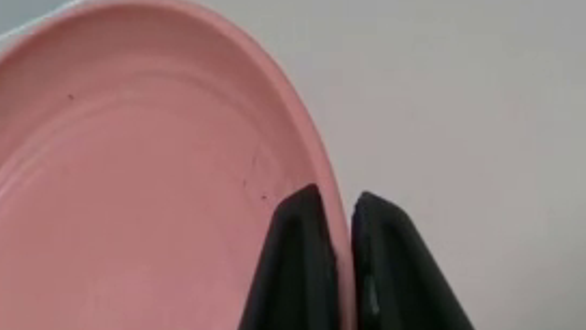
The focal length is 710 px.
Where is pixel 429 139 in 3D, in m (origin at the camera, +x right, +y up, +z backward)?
(0.073, 0.013, -0.384)

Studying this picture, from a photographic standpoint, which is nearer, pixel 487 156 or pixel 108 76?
pixel 108 76

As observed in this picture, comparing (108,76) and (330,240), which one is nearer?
(330,240)

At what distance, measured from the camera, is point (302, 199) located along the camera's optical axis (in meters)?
0.113

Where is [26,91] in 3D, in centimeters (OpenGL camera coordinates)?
(-6.5, 1.7, -17.4)

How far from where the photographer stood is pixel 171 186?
153mm

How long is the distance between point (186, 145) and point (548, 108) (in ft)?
0.824

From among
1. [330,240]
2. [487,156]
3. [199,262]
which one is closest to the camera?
[330,240]

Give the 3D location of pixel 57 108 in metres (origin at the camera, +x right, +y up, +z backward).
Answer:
(-0.058, 0.013, -0.173)

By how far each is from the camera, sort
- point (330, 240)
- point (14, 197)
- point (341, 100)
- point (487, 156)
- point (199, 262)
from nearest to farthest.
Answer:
1. point (330, 240)
2. point (199, 262)
3. point (14, 197)
4. point (487, 156)
5. point (341, 100)

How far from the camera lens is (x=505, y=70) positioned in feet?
1.268

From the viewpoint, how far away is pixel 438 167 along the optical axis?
368mm

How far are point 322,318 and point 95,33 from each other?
0.325 ft

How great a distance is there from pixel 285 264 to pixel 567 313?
21.5 cm

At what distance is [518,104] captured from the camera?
0.366m

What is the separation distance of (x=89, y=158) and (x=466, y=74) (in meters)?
0.279

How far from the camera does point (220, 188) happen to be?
0.473ft

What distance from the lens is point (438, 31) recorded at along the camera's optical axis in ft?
1.444

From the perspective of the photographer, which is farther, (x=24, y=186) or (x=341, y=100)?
(x=341, y=100)

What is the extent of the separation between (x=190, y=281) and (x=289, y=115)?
0.045m

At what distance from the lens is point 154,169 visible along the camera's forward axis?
0.156 metres

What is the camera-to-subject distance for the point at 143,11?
15.3 centimetres

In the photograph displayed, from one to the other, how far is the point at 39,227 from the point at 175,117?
4.7 centimetres
